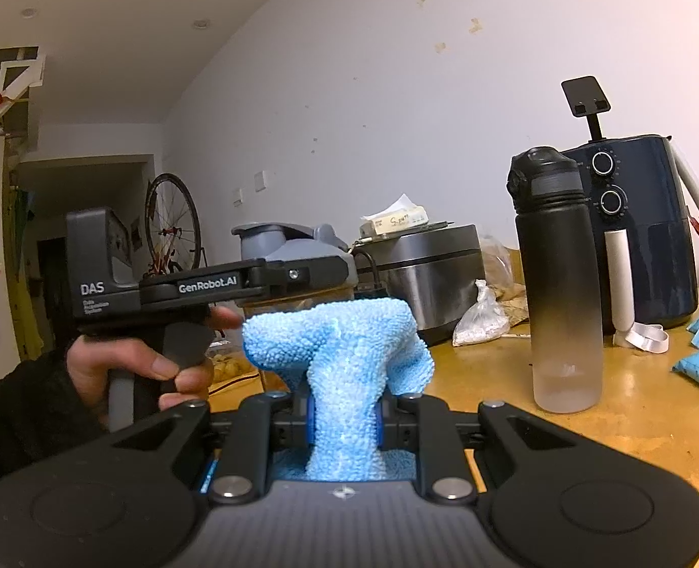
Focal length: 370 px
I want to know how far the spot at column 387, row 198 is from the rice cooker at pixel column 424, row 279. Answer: It comes to 704 mm.
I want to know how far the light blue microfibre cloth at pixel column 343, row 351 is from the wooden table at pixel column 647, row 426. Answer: It comes to 302 mm.
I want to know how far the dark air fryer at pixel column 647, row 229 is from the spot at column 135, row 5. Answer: It comes to 2264 mm.
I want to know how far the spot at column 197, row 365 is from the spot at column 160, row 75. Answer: It comes to 2584 mm.
